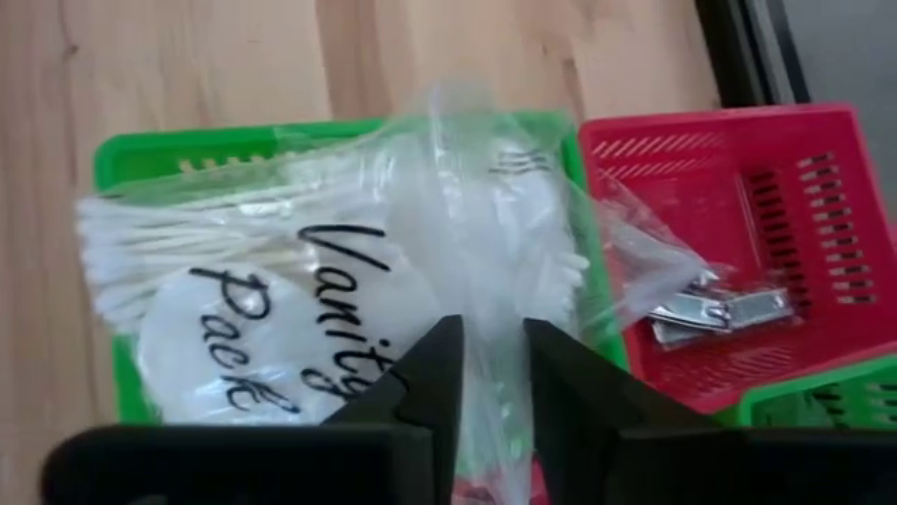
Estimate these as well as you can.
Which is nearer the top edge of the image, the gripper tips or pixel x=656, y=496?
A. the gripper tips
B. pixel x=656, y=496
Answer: A.
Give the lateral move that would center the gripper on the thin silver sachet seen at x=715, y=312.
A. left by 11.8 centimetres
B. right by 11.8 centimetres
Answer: B.
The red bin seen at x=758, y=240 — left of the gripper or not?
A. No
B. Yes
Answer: A.
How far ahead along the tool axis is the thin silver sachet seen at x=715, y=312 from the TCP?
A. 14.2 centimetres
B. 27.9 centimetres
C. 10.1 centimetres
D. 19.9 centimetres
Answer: C.
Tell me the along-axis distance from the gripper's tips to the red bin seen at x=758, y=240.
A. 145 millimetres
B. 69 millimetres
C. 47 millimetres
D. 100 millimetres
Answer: A.
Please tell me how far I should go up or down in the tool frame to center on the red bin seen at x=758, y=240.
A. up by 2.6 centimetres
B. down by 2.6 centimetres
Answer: B.
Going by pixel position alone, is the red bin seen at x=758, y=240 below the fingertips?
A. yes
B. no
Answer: B.
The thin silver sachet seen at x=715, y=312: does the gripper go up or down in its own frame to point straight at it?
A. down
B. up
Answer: A.
